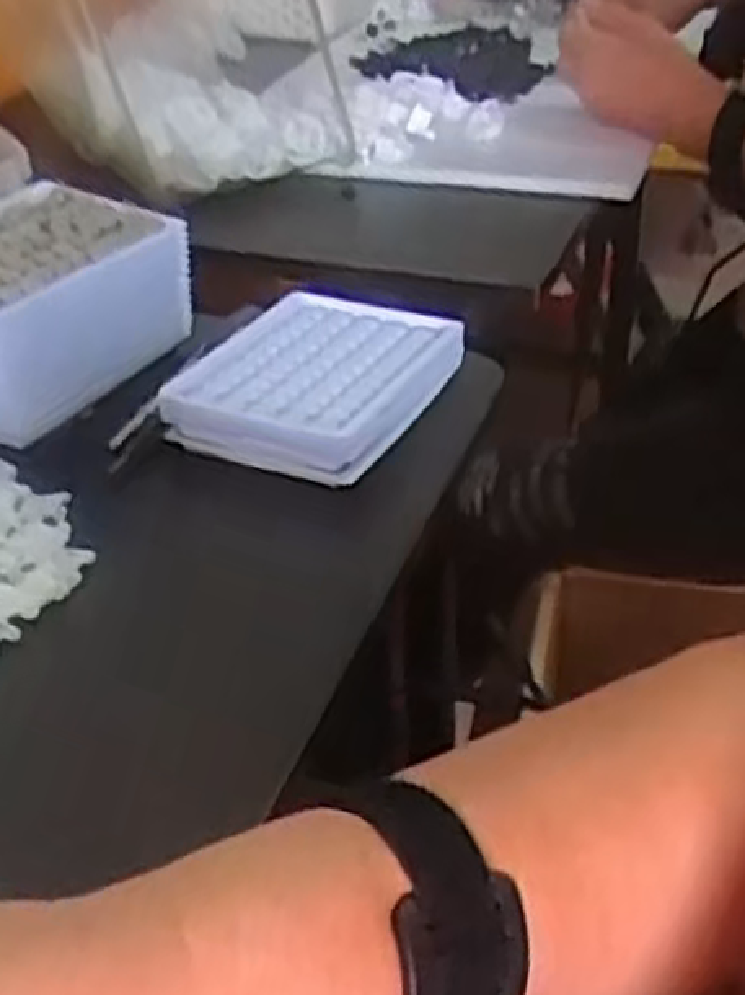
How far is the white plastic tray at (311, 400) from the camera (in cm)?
60.6
